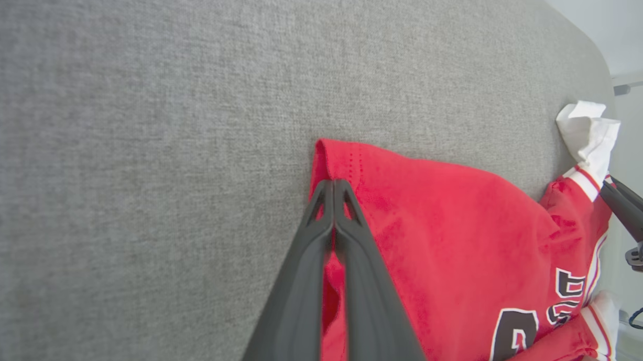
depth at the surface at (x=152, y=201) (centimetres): 7.1
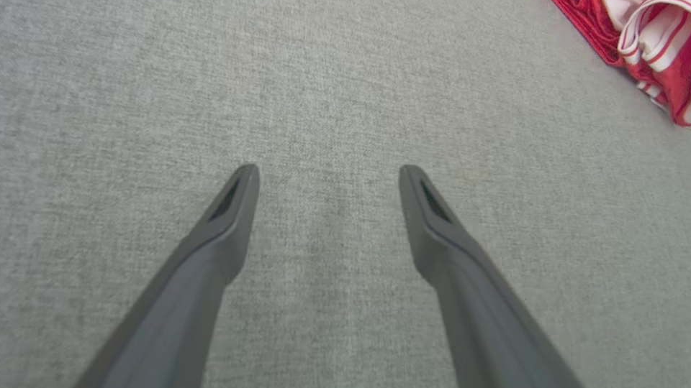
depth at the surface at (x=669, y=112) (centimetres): 28.4
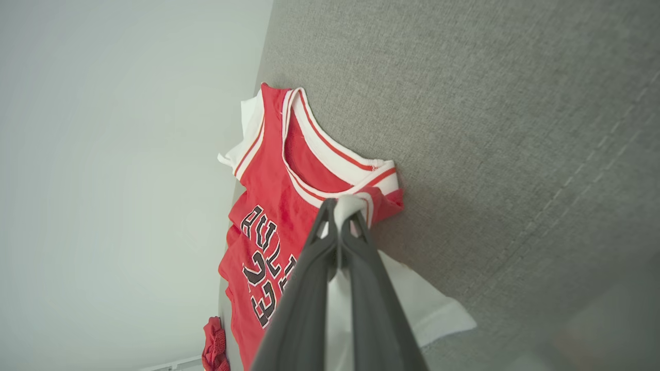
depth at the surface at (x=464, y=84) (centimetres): 11.9
